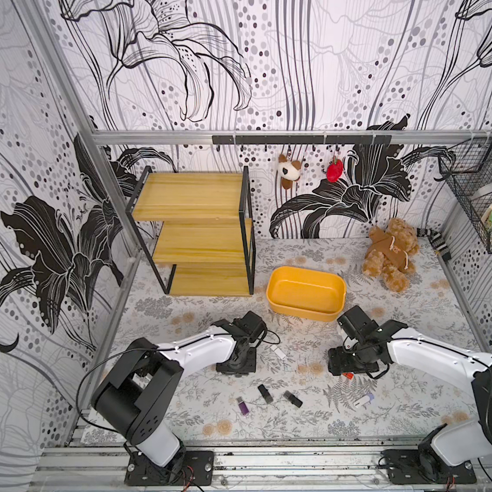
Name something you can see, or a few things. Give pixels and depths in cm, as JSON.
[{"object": "black usb flash drive", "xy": [267, 396], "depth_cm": 85.9}, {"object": "dark brown usb flash drive", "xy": [298, 403], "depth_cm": 85.0}, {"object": "white lilac usb flash drive", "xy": [369, 397], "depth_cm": 85.2}, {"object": "purple usb flash drive", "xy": [243, 407], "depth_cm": 84.5}, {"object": "hanging red plush toy", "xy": [334, 169], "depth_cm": 95.8}, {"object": "brown teddy bear", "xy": [392, 249], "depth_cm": 107.7}]
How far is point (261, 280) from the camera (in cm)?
111.5
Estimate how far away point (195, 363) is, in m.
0.553
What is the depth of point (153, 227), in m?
1.230
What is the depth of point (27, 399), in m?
0.736
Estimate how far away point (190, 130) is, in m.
0.939
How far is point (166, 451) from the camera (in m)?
0.621
